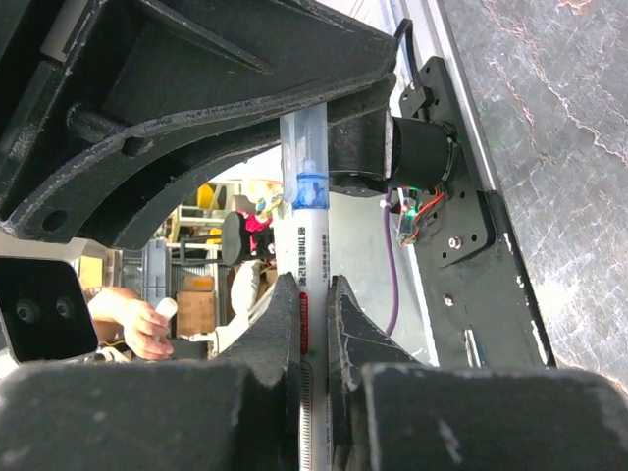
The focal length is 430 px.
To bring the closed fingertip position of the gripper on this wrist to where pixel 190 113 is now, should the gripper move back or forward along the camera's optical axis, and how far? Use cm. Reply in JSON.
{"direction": "back", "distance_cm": 3.3}

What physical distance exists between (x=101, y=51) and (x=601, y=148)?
0.909 ft

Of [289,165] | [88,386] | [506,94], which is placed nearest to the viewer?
[88,386]

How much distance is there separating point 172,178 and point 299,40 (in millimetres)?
69

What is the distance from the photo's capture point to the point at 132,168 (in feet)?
0.423

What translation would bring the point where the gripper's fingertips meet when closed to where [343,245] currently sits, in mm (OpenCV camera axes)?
(41, -3, 443)

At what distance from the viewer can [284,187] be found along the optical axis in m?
0.137

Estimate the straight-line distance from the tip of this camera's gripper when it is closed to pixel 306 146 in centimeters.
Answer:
4.8

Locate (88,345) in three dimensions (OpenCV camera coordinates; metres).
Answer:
(-0.094, 0.046, 0.178)

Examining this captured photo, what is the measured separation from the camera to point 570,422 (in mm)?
31

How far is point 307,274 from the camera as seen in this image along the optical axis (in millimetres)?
131

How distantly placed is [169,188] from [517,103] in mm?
279

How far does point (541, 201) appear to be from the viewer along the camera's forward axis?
298 mm

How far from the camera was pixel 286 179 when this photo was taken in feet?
0.449

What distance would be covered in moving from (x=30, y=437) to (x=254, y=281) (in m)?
3.023

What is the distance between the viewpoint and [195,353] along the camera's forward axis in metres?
0.961

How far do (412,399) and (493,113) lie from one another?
36.0cm

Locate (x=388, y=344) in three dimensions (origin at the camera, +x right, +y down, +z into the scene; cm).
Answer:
(1.5, 2.2, 8.6)

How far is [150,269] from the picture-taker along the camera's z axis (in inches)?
131.54

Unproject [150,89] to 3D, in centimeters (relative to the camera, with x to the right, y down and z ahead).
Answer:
(-4.6, -4.1, 11.9)

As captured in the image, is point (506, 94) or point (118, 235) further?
point (506, 94)

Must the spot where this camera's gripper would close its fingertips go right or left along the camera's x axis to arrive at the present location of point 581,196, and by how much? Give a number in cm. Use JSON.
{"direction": "right", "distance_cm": 17.2}

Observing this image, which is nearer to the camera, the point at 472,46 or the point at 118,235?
the point at 118,235

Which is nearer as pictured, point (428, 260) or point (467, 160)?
point (467, 160)

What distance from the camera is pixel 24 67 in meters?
0.114

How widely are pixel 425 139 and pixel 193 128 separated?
0.894 ft

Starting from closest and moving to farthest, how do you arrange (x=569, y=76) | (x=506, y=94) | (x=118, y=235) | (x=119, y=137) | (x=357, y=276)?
(x=119, y=137)
(x=118, y=235)
(x=569, y=76)
(x=506, y=94)
(x=357, y=276)
